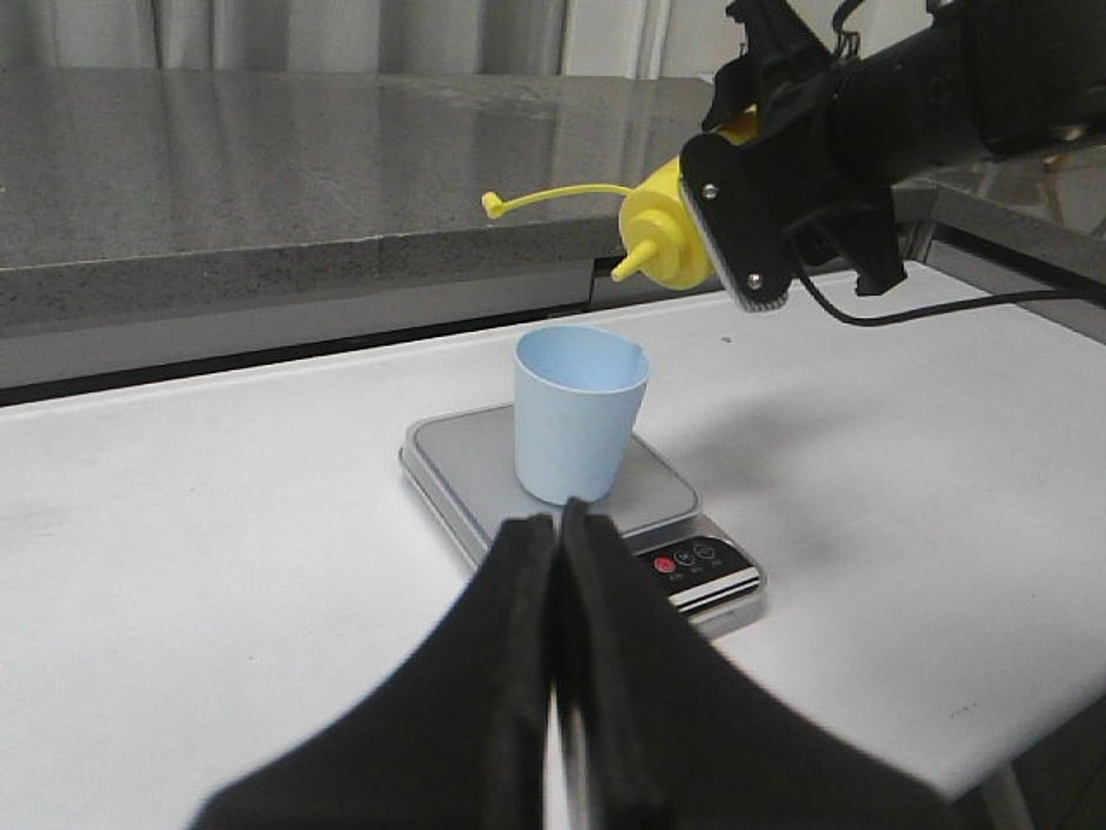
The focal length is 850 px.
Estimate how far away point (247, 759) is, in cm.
35.6
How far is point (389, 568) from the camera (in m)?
0.465
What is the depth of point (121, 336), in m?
0.578
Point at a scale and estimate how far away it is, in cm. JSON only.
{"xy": [455, 457], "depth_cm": 50.1}
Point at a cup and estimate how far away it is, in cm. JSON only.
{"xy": [581, 376], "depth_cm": 48.9}
